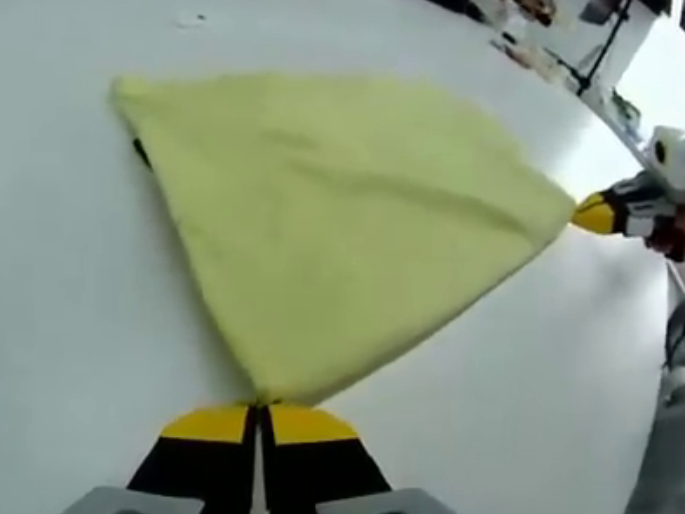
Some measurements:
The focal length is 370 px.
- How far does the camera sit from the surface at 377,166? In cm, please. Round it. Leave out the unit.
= 23
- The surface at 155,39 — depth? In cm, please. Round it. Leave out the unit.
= 25
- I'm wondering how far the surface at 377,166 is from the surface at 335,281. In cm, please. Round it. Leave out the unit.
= 10
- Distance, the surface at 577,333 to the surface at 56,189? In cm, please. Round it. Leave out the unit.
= 35
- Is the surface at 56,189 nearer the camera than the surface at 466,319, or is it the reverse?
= surface at 56,189
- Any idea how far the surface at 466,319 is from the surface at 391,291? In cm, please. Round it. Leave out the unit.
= 5
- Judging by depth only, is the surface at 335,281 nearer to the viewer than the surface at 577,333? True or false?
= True
